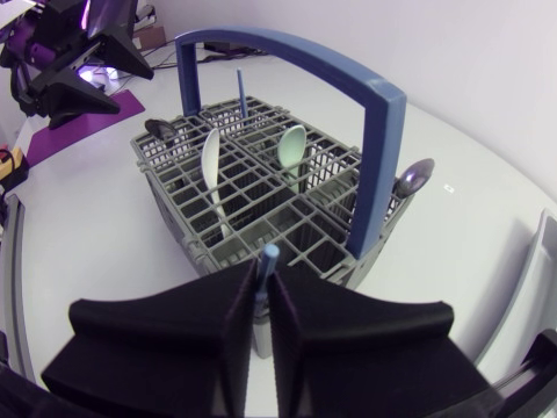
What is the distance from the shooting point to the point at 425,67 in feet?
1.69

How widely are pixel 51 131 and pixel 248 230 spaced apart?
742mm

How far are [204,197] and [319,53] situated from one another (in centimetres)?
11.5

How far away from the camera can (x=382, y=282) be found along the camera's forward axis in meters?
0.26

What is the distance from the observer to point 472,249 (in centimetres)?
28.2

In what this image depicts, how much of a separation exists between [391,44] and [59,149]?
86.4 centimetres

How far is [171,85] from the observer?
665 mm

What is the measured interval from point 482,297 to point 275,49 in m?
0.33

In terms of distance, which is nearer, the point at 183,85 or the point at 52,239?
the point at 183,85

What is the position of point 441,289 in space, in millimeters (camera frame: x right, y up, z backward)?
(184, -92, -247)

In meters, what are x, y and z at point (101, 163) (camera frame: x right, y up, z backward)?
(-0.322, 0.081, -0.399)

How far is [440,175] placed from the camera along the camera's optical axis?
0.39 meters

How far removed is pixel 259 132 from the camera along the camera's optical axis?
23.0 centimetres

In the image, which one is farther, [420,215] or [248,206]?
[420,215]

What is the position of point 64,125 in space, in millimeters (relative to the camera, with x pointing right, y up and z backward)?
(-587, 222, -522)

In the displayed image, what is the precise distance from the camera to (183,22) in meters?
1.34

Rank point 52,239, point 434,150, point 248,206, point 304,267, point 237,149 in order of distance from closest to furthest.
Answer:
point 304,267 → point 248,206 → point 237,149 → point 52,239 → point 434,150

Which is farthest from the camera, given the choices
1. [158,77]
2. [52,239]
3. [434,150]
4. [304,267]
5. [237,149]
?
[158,77]

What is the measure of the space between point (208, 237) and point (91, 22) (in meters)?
1.34

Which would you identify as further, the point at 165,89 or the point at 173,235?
the point at 165,89

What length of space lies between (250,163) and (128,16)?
31.95 inches

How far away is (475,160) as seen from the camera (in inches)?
16.69

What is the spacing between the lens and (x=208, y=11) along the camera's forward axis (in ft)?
3.56
